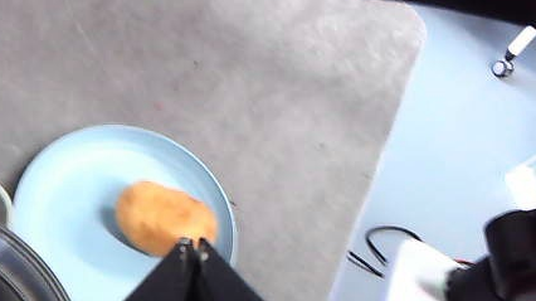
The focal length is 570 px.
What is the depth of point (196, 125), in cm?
61.0
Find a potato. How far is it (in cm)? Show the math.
Pixel: (156, 215)
Endpoints: (116, 207), (215, 237)
Span in the image = √((215 − 116)² + (237 − 207)²) = 103 px
True span ≈ 8.8 cm
Depth = focal length × true span ÷ span in the image = 570 × 8.8 ÷ 103 = 48.7 cm
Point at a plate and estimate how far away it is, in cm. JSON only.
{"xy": [71, 188], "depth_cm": 50.8}
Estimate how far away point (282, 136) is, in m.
0.646
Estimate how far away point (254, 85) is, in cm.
67.4
